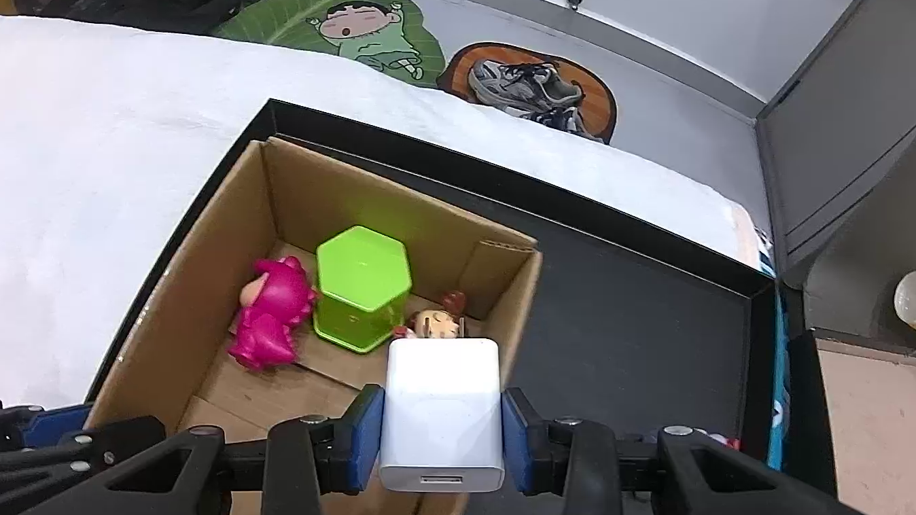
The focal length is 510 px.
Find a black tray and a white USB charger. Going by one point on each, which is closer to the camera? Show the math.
Black tray: at (632, 331), depth ≈ 34.1 cm
White USB charger: at (443, 412), depth ≈ 13.5 cm
Compare the depths: 13.5 < 34.1
Closer to the camera: white USB charger
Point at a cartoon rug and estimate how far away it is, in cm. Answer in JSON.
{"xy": [353, 21], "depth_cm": 111.6}
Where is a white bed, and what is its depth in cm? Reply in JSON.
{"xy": [54, 133], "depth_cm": 33.9}
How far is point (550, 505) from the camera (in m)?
0.283
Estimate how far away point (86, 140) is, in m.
0.341
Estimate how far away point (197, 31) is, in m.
0.976
